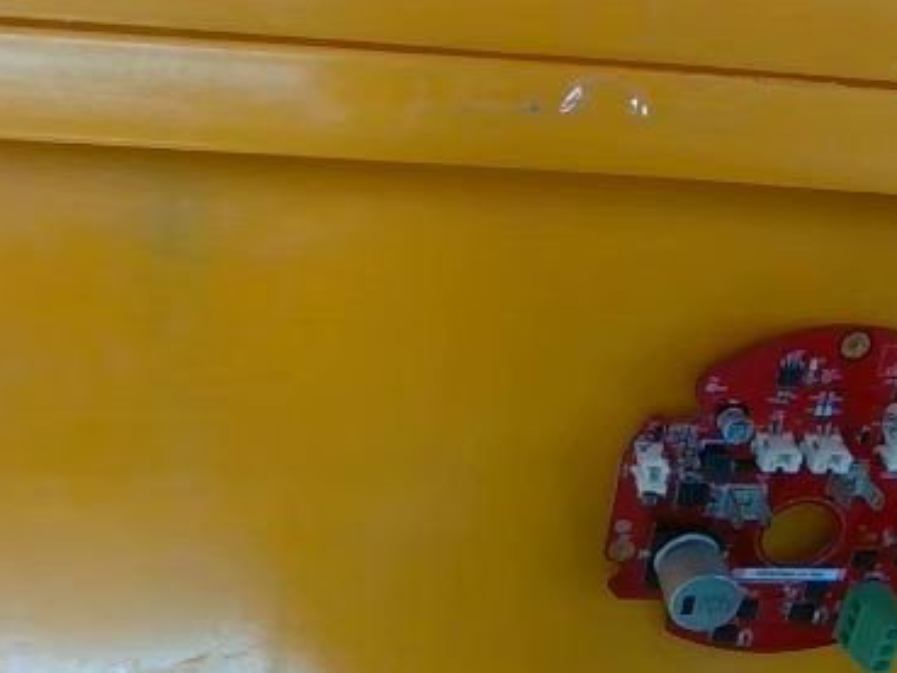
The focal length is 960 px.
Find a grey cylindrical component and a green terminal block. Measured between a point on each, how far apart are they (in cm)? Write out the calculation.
Grey cylindrical component: pixel (694, 581), depth ≈ 20.6 cm
Green terminal block: pixel (873, 625), depth ≈ 22.3 cm
Difference in the image plane ≈ 5.0 cm
Depth difference = 22.3 − 20.6 = 1.7 cm
Distance = √(difference in the image plane² + depth difference²) = √(5.0² + 1.7²) = 5.3 cm
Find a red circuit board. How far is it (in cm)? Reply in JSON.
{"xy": [849, 382], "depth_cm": 20.6}
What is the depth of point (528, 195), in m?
0.201
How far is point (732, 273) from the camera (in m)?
0.209
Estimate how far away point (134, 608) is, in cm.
22.3
